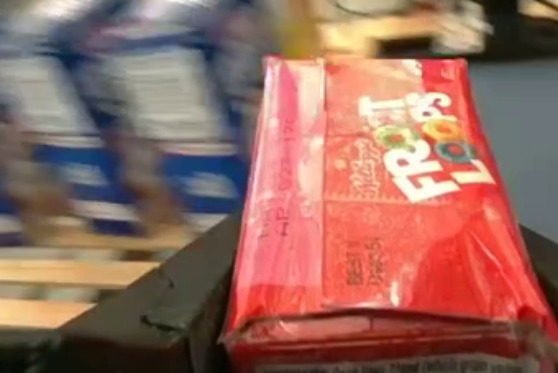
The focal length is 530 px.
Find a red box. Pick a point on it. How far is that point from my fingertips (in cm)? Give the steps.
Where the fingertips would meet: at (363, 223), depth ≈ 11.0 cm
Red box: at (393, 327), depth ≈ 6.3 cm
Forward = object depth − fingertip depth = 6.3 − 11.0 = -4.7 cm
Right of the fingertips ≈ -0.1 cm
Down from the fingertips ≈ 0.4 cm
Distance = √(forward² + right² + down²) = √((-4.7)² + (-0.1)² + 0.4²) = 4.7 cm
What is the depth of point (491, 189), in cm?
7.8
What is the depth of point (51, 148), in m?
0.267
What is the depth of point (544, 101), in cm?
59.1
